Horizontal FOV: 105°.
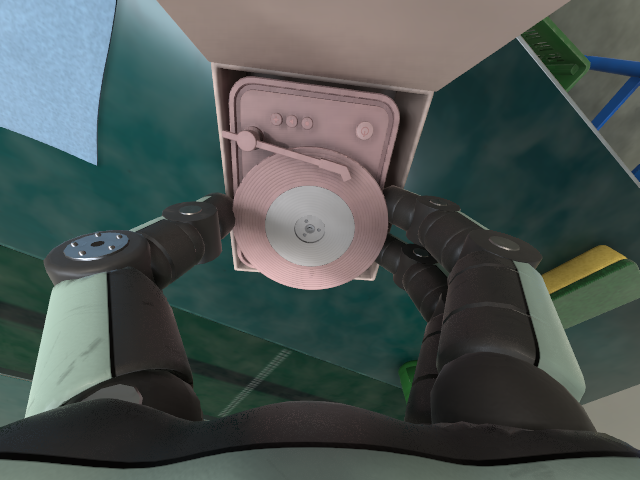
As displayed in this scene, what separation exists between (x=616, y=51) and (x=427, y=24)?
1.26 meters

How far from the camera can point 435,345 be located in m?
0.09

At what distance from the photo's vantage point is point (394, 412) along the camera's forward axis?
0.50m

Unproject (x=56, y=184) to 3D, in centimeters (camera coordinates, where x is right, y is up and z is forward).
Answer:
(-23.1, 4.9, 21.5)

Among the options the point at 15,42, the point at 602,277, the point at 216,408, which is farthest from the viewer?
the point at 216,408

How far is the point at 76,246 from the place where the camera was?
8.0 centimetres

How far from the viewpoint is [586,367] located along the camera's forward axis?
39.3cm

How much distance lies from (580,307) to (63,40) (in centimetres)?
50.2

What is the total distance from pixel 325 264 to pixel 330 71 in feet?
0.34

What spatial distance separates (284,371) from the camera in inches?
16.03

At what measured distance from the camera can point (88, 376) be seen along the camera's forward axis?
47mm

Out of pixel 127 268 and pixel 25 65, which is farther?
pixel 25 65

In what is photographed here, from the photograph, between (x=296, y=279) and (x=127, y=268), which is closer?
(x=127, y=268)

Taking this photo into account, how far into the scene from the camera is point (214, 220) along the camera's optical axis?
11.9 cm

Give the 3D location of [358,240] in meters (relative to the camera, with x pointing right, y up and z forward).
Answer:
(0.023, 0.000, 0.147)

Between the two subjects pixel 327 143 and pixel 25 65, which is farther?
pixel 25 65

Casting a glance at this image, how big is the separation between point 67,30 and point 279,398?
0.54 metres

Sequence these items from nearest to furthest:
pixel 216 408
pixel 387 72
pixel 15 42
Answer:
pixel 387 72 → pixel 15 42 → pixel 216 408

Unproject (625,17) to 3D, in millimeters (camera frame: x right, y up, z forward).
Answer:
(909, 662, 730)

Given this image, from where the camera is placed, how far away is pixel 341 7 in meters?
0.07

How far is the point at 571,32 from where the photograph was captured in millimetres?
748

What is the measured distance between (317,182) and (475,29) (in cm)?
8.1

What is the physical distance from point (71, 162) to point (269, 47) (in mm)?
217
